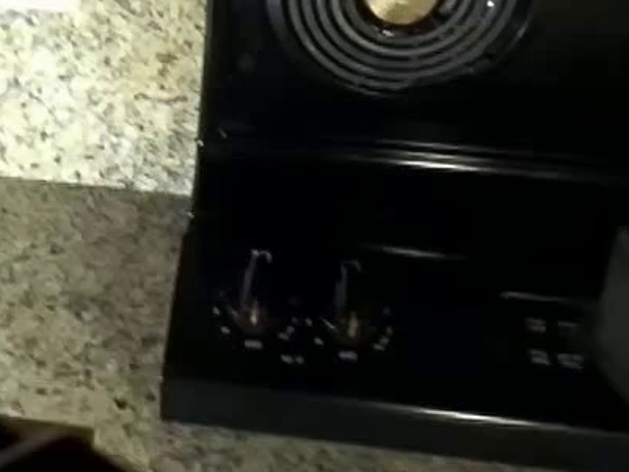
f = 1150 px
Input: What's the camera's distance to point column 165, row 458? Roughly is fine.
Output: 0.93 meters.
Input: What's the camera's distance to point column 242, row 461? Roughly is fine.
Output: 0.94 meters.
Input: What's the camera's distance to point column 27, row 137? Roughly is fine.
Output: 1.14 meters.
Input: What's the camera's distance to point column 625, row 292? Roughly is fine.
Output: 0.17 meters.
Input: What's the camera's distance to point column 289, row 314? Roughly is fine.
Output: 0.94 meters.
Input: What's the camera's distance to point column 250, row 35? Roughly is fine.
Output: 1.02 meters.
